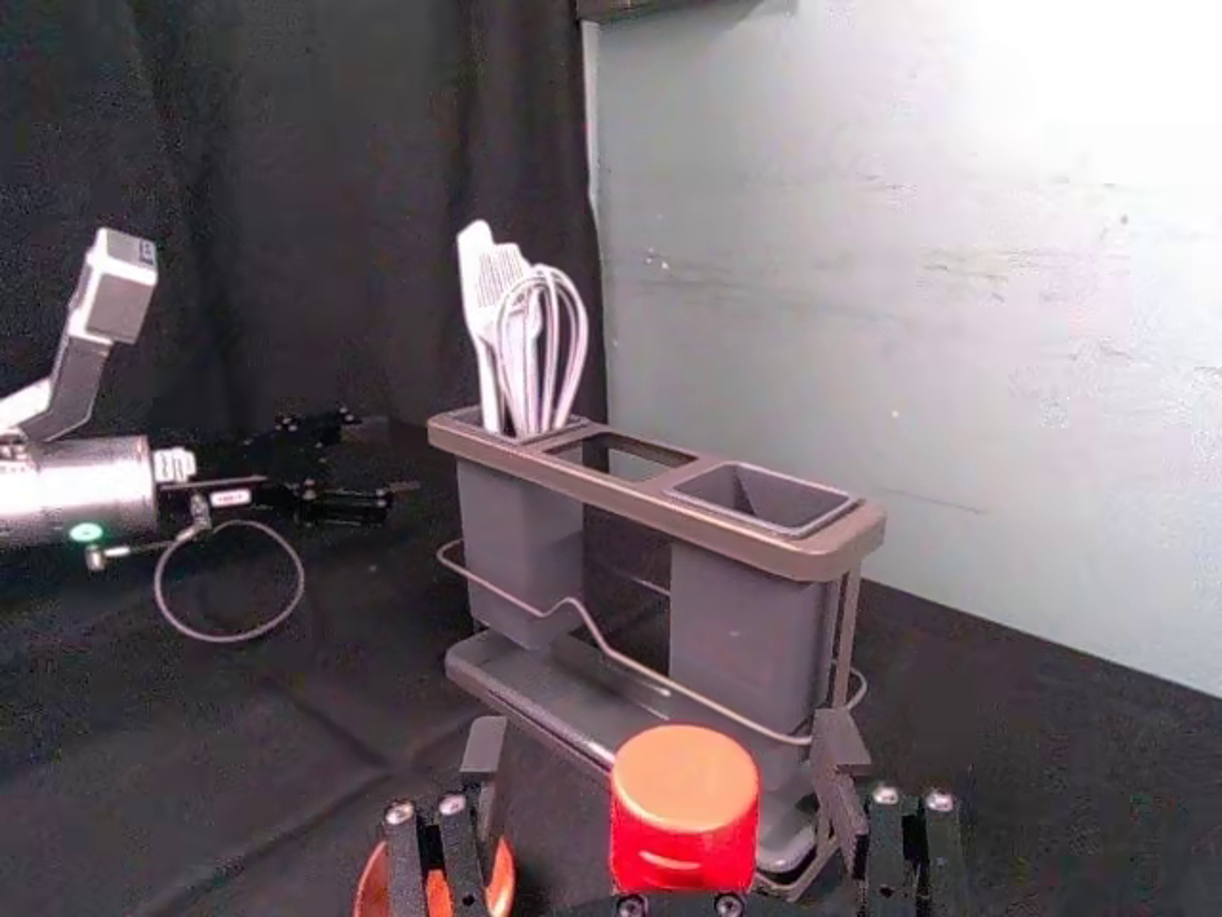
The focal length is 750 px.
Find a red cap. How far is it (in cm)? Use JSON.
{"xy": [684, 782], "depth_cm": 14.3}
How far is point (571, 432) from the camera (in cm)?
38.1
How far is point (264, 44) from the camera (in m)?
0.78
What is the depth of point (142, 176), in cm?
73.7
